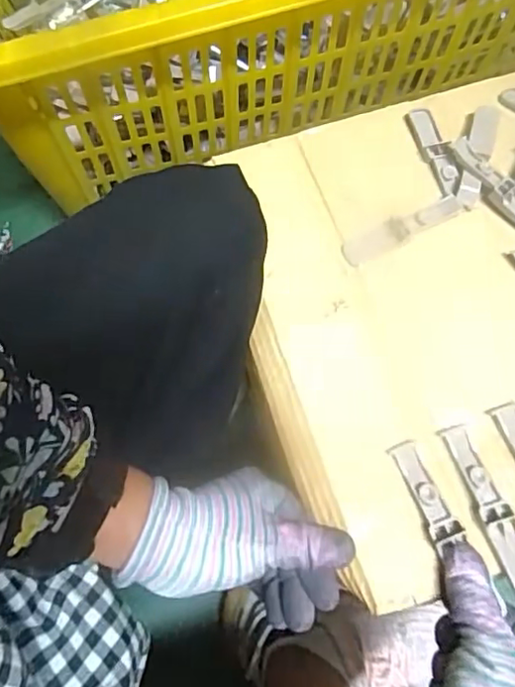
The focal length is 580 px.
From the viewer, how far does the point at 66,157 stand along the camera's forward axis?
1.859 ft

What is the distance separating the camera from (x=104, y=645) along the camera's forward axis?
408mm

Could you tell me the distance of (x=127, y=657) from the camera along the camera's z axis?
1.344ft

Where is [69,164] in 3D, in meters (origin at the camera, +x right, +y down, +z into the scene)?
(-0.204, -0.198, 0.582)

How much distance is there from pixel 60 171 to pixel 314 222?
0.301 m

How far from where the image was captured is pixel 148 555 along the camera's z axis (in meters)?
0.366

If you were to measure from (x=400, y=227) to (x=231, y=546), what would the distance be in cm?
25.4

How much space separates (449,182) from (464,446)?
202 mm

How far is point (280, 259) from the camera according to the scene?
0.494 metres

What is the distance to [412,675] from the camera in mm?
590

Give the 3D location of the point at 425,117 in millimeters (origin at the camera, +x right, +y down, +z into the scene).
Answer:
(147, -204, 486)

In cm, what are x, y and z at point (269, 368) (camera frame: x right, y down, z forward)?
(0.6, 0.8, 44.0)

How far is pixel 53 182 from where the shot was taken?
24.87 inches

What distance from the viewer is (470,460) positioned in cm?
41.9

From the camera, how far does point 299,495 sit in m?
0.421
